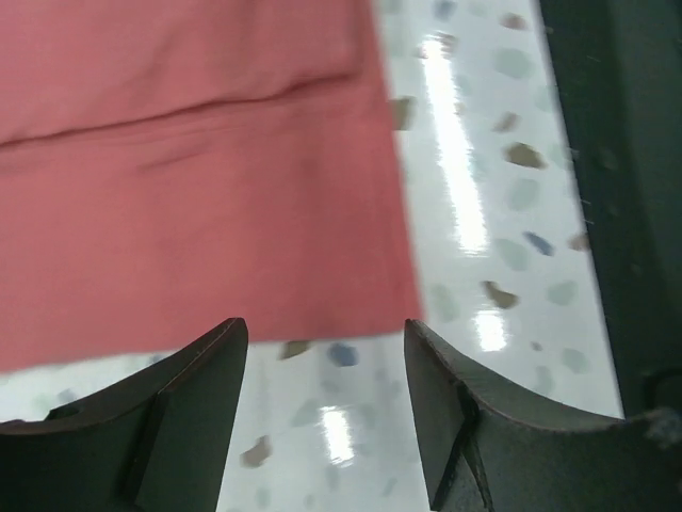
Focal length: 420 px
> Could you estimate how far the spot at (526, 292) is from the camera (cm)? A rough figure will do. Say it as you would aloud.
twenty-one centimetres
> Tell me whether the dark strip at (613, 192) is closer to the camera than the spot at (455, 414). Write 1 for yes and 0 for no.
0
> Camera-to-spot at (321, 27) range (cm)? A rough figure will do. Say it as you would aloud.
twenty-three centimetres
